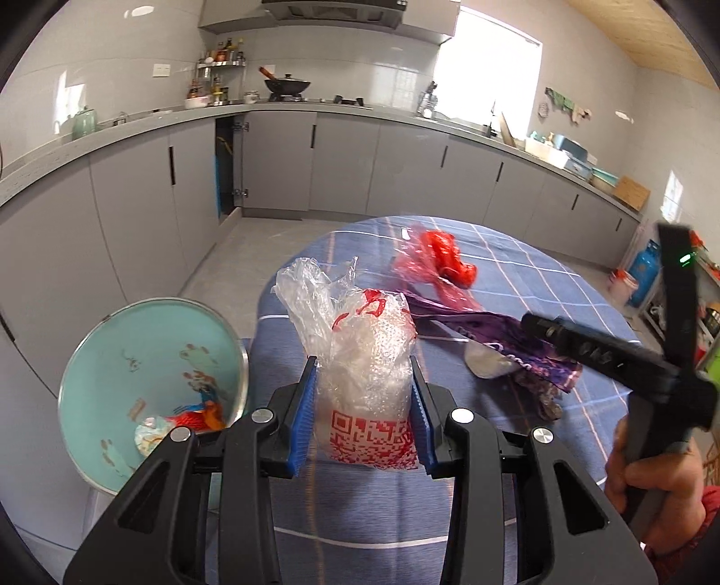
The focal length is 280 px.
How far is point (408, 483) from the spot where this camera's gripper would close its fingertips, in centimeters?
9.1

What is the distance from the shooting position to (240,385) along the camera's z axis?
0.653 ft

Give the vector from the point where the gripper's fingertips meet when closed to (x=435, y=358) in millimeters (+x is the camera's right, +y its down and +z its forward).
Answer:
(69, 22, 113)

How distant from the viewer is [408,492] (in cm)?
14.0

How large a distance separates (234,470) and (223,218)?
69.63 inches

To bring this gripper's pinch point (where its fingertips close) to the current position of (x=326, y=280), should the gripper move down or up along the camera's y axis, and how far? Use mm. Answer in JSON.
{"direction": "up", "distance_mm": 43}

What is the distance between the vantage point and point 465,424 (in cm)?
7.0

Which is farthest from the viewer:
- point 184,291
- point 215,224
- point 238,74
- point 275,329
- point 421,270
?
point 238,74

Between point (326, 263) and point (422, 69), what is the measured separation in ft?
7.19

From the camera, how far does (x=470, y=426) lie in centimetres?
6.9

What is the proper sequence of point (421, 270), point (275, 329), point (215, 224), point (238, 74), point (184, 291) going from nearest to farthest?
point (275, 329), point (421, 270), point (184, 291), point (215, 224), point (238, 74)

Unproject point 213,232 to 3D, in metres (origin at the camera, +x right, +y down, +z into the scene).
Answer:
(-0.766, -0.330, 1.273)

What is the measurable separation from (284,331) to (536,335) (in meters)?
0.21

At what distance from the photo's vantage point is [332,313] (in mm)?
125

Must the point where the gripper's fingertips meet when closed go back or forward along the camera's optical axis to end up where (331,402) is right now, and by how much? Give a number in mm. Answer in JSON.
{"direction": "back", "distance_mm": 33}

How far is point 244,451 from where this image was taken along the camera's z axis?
60 millimetres

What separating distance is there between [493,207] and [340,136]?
3.836ft

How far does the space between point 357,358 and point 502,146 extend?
6.407 ft

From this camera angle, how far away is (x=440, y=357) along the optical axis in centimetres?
24.6

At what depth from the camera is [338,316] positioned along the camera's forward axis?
11.9 centimetres

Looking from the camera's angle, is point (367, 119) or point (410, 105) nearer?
point (367, 119)

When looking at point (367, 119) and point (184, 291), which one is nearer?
point (184, 291)

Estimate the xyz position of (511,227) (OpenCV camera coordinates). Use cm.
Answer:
(116.5, -53.2, 187.3)

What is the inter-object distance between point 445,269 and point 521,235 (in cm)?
202.1

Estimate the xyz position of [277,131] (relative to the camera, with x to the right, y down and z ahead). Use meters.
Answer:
(-0.498, -0.987, 1.402)

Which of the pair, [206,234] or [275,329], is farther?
[206,234]

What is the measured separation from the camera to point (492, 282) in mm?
371
